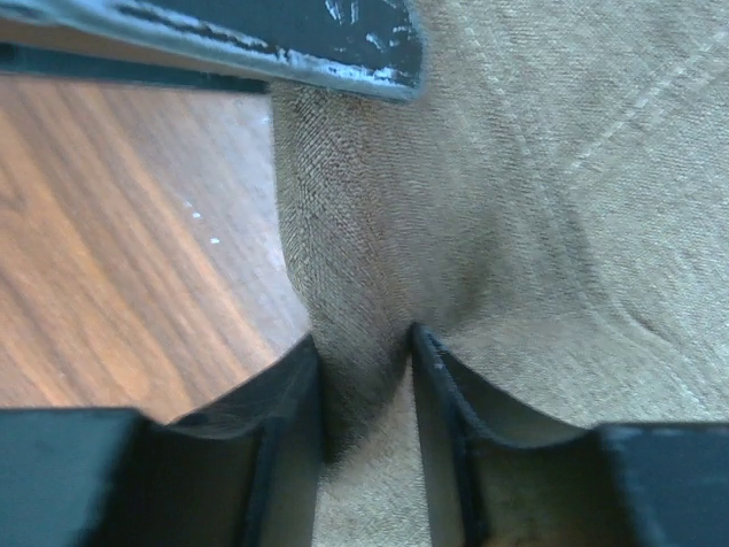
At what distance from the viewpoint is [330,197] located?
0.129 m

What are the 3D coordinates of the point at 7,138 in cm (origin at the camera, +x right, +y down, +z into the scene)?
(-11.7, -4.4, 14.9)

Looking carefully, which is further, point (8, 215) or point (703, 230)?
point (8, 215)

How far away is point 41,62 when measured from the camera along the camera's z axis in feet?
0.290

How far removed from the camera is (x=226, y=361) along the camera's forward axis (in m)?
0.166

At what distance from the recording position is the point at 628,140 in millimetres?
122

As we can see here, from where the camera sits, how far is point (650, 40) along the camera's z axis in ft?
0.370

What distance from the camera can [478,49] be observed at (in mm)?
118

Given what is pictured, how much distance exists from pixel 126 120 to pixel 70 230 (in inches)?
1.79

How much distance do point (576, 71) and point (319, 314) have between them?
9.7 centimetres

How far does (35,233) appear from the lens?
15.9 cm

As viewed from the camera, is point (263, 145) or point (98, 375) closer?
point (263, 145)

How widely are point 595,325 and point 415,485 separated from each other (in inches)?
3.57

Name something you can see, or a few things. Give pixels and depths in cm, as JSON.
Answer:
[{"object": "napkin", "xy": [365, 377], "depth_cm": 14.5}]

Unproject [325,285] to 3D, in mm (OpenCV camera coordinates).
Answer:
(-12, 4, 135)

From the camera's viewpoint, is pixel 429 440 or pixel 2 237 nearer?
pixel 429 440

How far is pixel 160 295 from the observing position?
16.1 centimetres

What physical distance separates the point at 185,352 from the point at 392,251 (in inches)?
3.43
